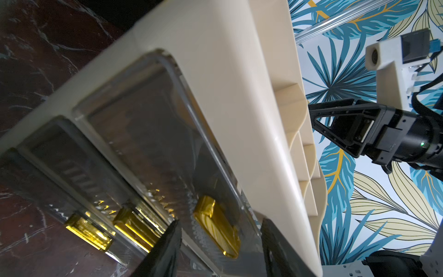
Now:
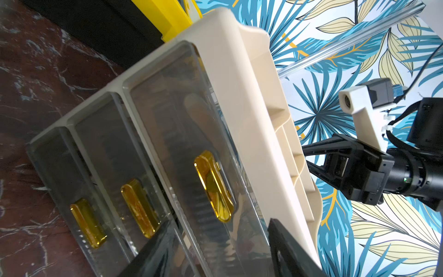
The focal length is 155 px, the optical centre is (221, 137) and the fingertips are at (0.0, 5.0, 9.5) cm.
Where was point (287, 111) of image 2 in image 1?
[300, 85]
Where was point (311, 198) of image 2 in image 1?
[316, 187]
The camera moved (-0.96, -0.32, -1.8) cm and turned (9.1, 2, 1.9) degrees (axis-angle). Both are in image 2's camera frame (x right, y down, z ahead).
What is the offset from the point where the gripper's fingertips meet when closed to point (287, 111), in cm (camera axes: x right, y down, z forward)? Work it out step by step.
Same point in image 1: (300, 85)
Lens distortion: small
With the camera's turn undone = (300, 85) rotated by (-9.1, -2, -1.9) degrees = (289, 110)
Shift in x = 289 - 287 = 2 px, too small to triangulate
Depth ≈ 23.0 cm
Right of the camera ≈ 9.8 cm
Down from the camera ≈ -3.7 cm
From the fingertips = (right, down, depth) - fingertips = (9.8, -3.7, 23.0) - (0.0, 5.0, 9.5) = (9.8, -8.7, 13.5) cm
If I closed now, would that point be between the fingertips? no
